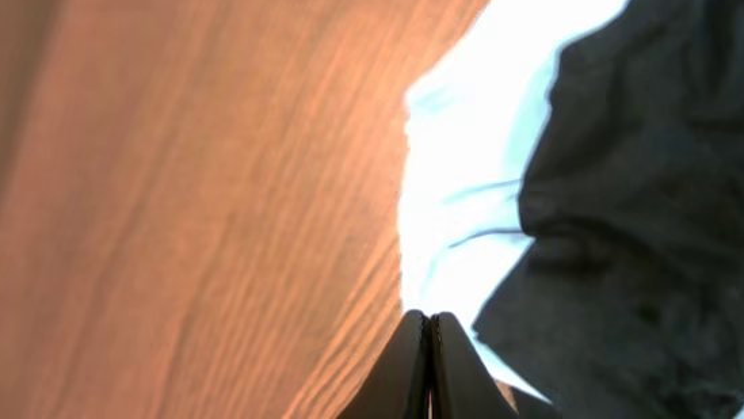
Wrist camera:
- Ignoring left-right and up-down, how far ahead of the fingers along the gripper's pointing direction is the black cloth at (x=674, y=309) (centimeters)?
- 11.7 cm
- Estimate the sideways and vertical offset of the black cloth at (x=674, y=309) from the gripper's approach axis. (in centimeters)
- right: 13.5 cm and down: 9.7 cm
